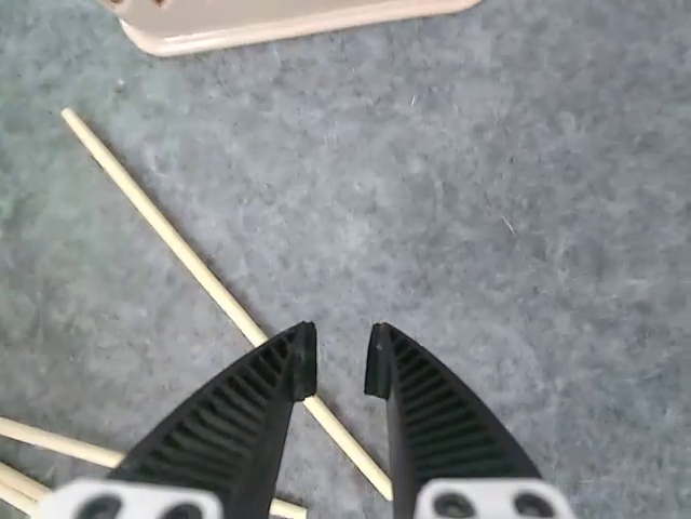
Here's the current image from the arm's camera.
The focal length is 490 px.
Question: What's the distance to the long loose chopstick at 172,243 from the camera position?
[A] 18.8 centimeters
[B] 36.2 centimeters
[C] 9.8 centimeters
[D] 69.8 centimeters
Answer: A

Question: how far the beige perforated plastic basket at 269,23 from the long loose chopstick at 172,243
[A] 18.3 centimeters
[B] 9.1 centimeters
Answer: B

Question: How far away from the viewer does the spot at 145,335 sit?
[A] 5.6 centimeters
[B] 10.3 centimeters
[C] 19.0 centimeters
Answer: C

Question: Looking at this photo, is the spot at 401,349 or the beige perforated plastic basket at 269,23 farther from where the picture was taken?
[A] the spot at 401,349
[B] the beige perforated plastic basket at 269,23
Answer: B

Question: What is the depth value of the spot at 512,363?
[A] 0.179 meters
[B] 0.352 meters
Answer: A

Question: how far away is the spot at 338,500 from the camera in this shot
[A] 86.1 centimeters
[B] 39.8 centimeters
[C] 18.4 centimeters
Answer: C

